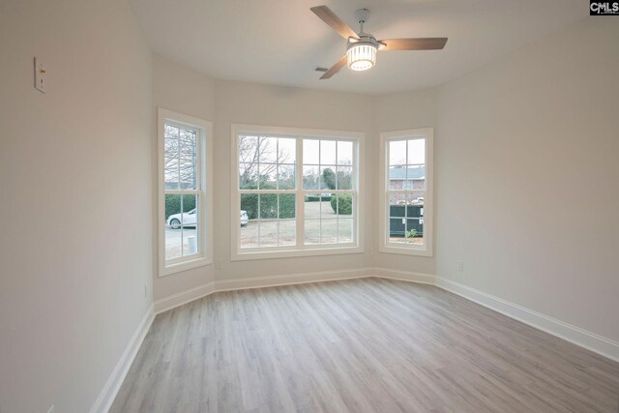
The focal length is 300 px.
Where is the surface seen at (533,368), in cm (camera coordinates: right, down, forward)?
(171, 124, 231)

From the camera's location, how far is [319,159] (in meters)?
4.68

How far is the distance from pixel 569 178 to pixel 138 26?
417 centimetres

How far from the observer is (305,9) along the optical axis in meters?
2.53

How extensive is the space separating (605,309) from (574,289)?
249 mm

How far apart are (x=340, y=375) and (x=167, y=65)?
11.8 ft

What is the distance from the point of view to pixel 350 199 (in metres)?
4.84

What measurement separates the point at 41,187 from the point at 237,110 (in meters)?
3.15

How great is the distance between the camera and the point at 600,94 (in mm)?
2561

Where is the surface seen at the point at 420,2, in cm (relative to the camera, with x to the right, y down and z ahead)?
(89, -165, 245)

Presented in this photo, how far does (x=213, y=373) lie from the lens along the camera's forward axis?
2244mm

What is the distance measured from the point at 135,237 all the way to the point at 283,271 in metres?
2.22

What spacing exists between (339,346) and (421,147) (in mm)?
3184

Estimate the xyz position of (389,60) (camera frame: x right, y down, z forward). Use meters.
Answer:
(0.92, -1.69, 3.50)

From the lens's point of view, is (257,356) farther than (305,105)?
No

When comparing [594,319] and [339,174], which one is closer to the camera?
[594,319]

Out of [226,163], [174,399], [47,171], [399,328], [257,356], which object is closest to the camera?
[47,171]

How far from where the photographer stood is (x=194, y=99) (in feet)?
12.3

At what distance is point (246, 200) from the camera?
4.30m

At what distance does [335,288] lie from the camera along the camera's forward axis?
13.9 ft

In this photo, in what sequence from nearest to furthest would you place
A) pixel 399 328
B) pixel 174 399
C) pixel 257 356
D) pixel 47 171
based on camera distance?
1. pixel 47 171
2. pixel 174 399
3. pixel 257 356
4. pixel 399 328

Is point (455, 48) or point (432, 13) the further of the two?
point (455, 48)

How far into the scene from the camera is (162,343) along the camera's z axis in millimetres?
2682
